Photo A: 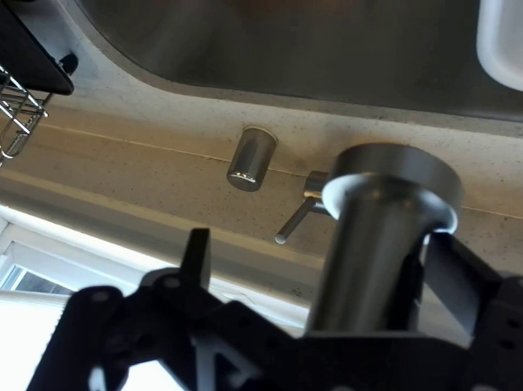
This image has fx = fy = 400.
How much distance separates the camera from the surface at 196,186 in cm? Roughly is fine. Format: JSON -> {"value_cm": 55}
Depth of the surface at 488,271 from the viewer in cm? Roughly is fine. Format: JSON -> {"value_cm": 13}
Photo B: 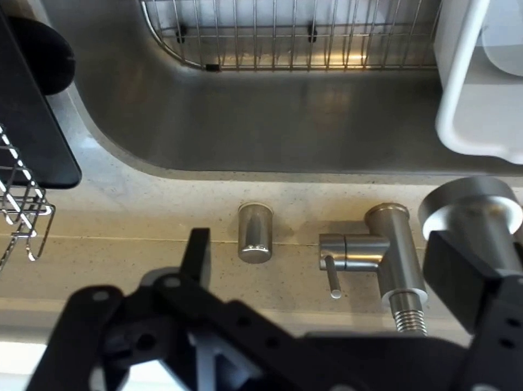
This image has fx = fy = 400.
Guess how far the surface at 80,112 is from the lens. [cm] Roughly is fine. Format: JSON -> {"value_cm": 42}
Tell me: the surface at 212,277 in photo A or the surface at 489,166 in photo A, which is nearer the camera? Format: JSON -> {"value": "surface at 489,166 in photo A"}
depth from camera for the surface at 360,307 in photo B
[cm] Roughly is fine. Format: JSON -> {"value_cm": 51}
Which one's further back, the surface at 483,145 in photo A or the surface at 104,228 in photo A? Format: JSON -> {"value": "surface at 104,228 in photo A"}
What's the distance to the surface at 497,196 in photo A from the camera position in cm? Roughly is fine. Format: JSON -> {"value_cm": 42}
